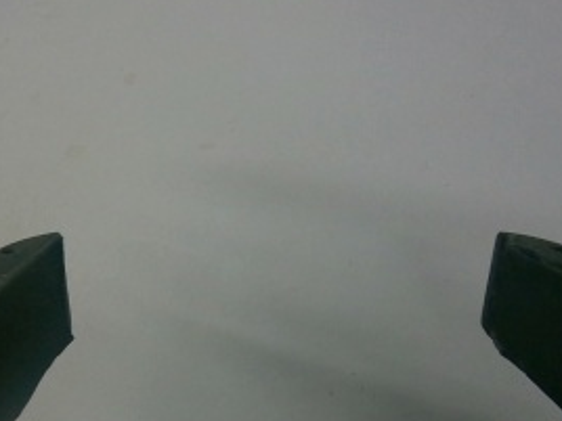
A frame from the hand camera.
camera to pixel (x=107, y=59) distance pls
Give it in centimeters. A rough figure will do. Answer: 22 cm
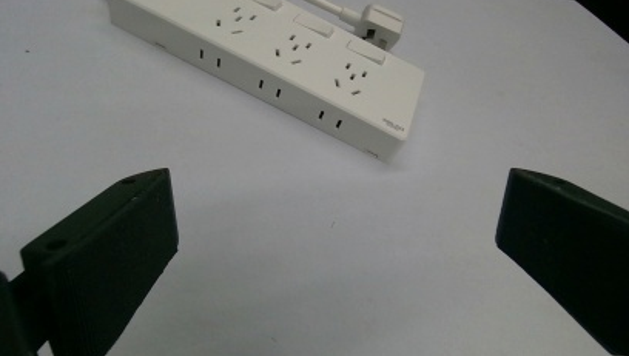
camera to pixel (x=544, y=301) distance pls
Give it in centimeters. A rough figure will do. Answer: 20 cm
